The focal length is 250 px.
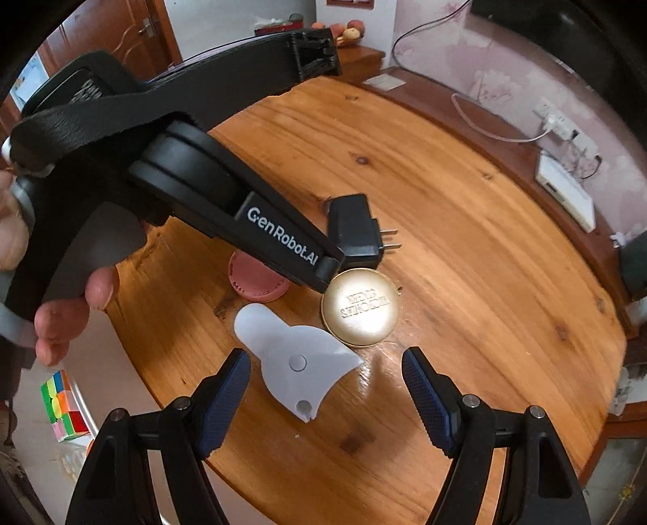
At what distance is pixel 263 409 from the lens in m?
0.153

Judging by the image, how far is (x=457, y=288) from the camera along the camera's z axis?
0.179 meters

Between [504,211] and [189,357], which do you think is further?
[504,211]

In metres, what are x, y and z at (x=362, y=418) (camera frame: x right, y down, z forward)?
(0.024, 0.089, 0.150)

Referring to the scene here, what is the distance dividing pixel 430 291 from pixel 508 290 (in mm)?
81

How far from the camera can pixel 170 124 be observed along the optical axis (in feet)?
0.151

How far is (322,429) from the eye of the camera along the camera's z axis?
14.8 centimetres

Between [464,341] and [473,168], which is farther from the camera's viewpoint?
[473,168]

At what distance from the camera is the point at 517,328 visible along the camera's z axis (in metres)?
0.166

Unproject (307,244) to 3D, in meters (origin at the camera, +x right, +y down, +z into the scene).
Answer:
(-0.008, -0.016, 0.098)

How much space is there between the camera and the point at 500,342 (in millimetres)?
163

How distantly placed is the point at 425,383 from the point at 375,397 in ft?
0.259

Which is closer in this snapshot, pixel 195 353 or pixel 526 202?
pixel 195 353

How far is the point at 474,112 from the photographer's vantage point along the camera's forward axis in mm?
726

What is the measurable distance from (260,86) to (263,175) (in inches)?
6.40

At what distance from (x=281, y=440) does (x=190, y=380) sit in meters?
0.081

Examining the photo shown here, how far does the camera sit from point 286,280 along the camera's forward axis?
0.171 m

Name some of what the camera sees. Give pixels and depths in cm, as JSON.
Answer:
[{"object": "black charger", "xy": [356, 232], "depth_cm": 16.8}, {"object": "dark sideboard", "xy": [506, 150], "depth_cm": 64.7}, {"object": "gold tin", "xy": [361, 307], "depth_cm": 15.9}]
